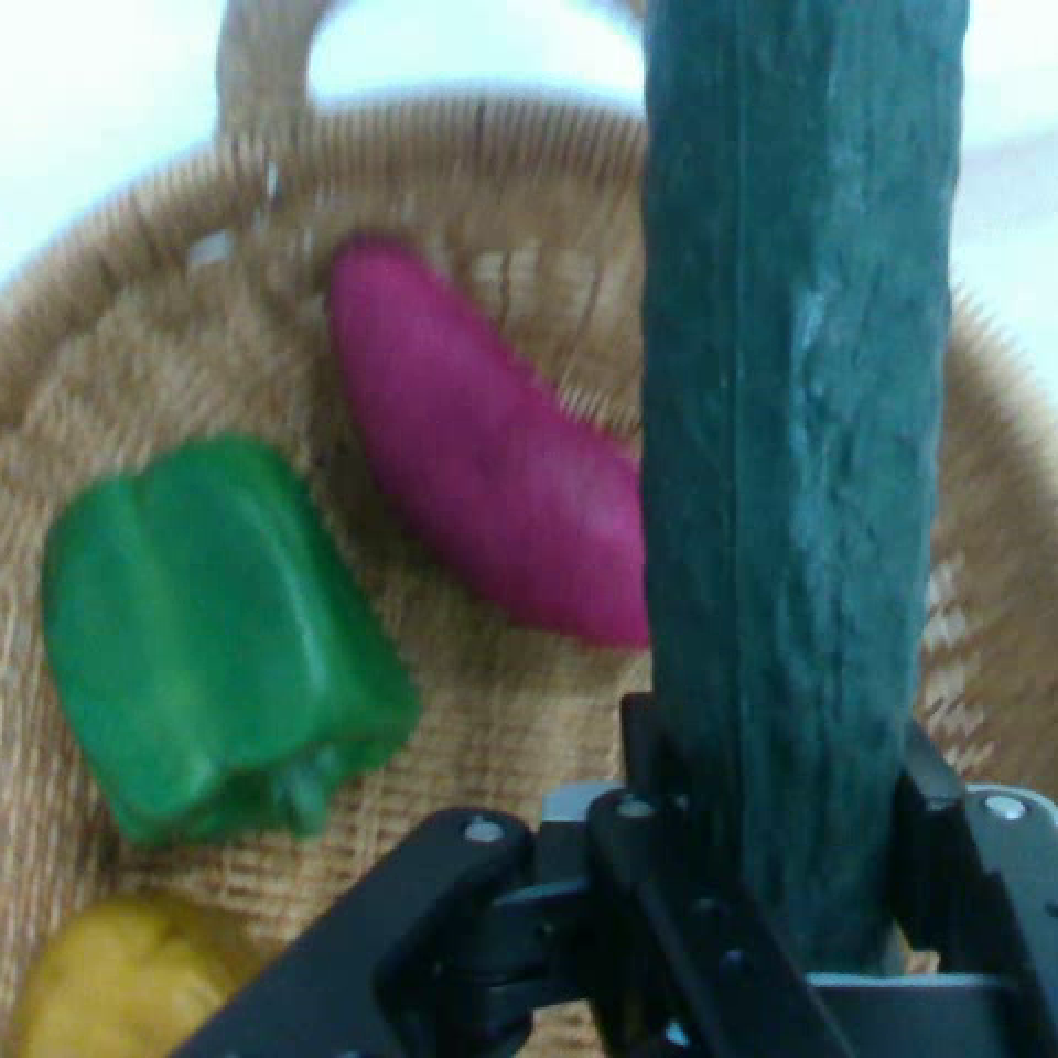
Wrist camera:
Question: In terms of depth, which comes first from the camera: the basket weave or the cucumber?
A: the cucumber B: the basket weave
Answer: A

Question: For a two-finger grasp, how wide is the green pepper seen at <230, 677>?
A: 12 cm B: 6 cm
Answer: B

